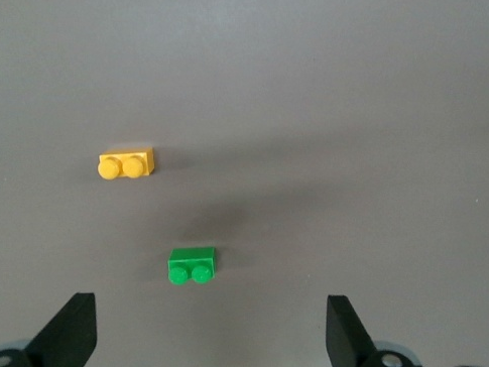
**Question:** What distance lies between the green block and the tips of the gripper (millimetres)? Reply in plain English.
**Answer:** Right now, the green block is 386 mm from the gripper tips.

